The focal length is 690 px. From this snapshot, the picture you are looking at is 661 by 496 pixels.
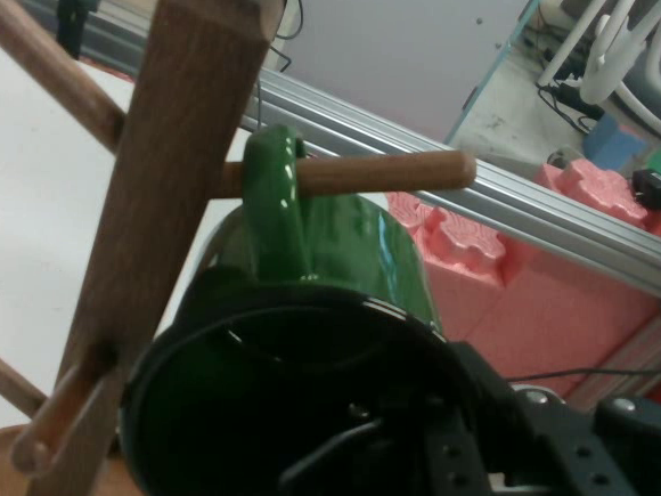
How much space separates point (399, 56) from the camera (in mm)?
1109

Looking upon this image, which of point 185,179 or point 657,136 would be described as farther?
point 657,136

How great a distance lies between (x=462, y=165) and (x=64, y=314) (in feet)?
1.243

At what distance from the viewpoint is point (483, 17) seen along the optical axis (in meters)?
1.064

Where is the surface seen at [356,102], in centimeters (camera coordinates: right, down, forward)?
(4.3, -24.6, 116.2)

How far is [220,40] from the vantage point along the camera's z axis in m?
0.134

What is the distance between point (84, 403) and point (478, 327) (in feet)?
3.756

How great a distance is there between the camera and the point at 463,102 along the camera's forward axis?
1.157m

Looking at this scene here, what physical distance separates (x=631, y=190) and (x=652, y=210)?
1.89 inches

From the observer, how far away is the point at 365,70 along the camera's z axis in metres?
1.128

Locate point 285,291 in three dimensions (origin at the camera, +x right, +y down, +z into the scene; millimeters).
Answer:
(-9, 9, 141)

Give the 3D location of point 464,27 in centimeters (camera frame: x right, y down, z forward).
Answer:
(20.7, -34.1, 107.6)

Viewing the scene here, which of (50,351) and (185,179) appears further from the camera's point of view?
(50,351)

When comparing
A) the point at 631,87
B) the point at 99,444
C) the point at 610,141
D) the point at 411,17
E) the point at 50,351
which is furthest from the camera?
the point at 610,141

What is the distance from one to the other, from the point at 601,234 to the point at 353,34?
0.484m

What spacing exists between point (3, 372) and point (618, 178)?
112.9cm

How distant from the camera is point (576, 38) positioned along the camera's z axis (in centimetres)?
289.0

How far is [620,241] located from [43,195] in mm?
817

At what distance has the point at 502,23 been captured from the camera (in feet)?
3.507

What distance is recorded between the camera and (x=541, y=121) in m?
2.807

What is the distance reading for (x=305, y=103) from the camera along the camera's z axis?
36.35 inches

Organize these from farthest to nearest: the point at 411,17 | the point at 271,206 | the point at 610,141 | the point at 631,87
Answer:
the point at 610,141 → the point at 631,87 → the point at 411,17 → the point at 271,206

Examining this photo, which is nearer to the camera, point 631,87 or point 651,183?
point 651,183
